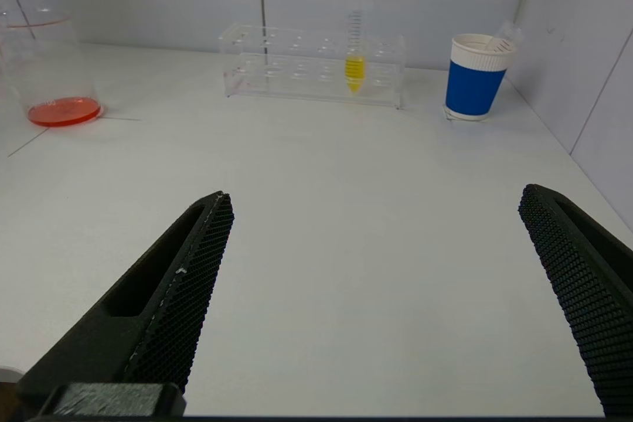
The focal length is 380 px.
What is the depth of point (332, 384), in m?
0.21
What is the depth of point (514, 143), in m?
0.46
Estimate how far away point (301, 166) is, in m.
0.39
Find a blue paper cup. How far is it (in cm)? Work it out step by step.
Location: (477, 68)
Opposite edges: (475, 119), (485, 35)
Size in the image = √((485 − 475)² + (119 − 35)²) = 85 px
Real size ≈ 11.0 cm
Distance = focal length × real size / size in the image = 380 × 11.0 / 85 = 49.2 cm
